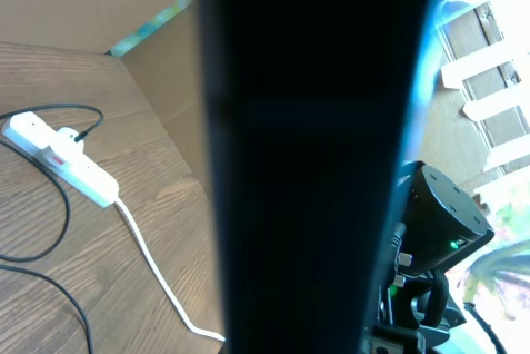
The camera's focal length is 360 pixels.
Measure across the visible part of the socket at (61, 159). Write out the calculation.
True size: about 6.3 cm
Opposite edges: (52, 172), (74, 142)
Size in the image = sqrt((74 - 52)^2 + (172 - 142)^2) = 37 px
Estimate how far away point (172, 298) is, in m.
0.720
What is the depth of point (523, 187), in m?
0.941
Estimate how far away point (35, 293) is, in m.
0.477
